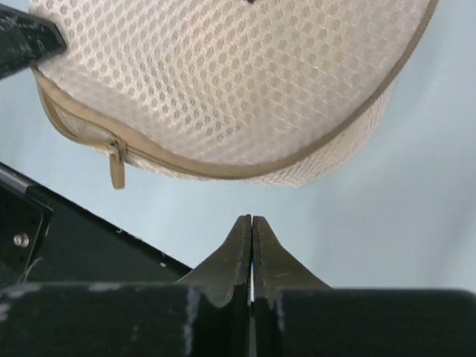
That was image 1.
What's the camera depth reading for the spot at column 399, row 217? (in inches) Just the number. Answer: 9.5
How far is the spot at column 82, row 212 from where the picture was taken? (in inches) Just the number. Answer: 13.6
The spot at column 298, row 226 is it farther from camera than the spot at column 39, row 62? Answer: yep
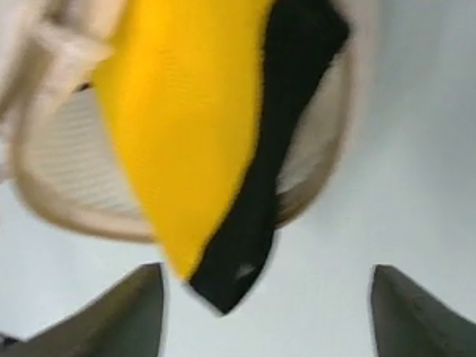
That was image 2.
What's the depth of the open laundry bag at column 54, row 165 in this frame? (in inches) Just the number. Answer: 10.9
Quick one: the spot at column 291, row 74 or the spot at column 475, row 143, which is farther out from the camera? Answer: spot at column 475, row 143
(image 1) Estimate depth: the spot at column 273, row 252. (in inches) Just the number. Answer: 4.1
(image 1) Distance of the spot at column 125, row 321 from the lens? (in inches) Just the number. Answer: 1.3
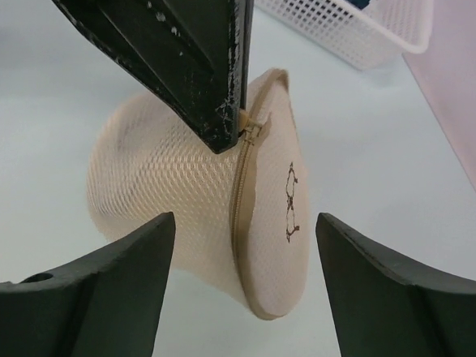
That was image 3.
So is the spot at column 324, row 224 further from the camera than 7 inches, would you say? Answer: nope
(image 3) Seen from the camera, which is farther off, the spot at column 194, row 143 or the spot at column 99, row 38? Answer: spot at column 194, row 143
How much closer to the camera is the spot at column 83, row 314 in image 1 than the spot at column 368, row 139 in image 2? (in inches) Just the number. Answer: 8.5
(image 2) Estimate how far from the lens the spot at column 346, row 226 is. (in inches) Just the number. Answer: 10.5
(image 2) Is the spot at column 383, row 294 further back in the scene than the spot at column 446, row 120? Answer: nope
